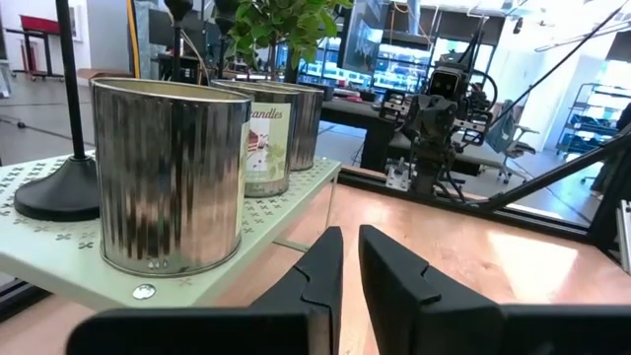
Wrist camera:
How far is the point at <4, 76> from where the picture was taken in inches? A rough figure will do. 127 in.
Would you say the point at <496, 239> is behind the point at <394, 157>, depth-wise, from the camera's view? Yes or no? No.
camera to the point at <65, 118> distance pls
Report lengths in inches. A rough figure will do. 154 in.
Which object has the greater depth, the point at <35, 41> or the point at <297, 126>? The point at <35, 41>.
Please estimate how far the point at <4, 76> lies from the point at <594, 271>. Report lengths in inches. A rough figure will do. 185 in.
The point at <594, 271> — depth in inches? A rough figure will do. 21 in.
